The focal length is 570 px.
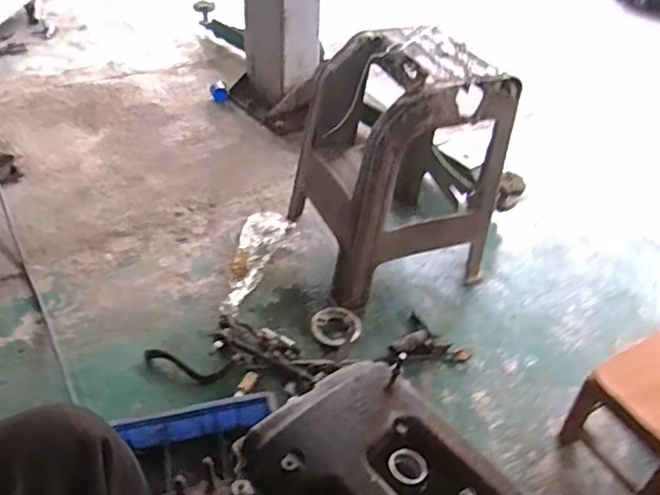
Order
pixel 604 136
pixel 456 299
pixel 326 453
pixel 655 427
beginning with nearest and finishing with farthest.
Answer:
pixel 326 453
pixel 655 427
pixel 456 299
pixel 604 136

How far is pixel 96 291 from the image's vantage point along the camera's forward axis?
1521 mm

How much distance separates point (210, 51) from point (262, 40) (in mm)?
515

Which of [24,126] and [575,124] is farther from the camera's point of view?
[575,124]

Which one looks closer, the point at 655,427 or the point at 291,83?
the point at 655,427

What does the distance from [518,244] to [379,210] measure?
2.371 ft

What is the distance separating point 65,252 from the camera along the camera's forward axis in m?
1.637

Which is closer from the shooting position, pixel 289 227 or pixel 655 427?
pixel 655 427

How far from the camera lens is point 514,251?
6.048 feet

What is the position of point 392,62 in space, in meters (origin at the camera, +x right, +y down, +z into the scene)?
(0.153, -0.450, 1.375)

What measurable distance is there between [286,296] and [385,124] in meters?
0.570

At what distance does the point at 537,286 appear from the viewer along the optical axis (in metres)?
1.700

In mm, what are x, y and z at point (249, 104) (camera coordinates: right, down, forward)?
(-333, -594, 2368)

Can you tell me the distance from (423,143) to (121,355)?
1086mm

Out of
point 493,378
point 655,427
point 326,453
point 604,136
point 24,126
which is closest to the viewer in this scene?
point 326,453

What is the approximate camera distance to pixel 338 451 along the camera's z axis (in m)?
0.547

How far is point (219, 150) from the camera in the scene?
6.980ft

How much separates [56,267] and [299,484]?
1283 millimetres

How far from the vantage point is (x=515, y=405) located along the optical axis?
135.9cm

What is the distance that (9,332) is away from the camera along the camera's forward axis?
141.3 centimetres

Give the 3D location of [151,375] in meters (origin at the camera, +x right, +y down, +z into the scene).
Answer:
(-0.416, 0.298, 1.343)

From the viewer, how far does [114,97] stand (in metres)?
2.339

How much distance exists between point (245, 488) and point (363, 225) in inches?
34.73
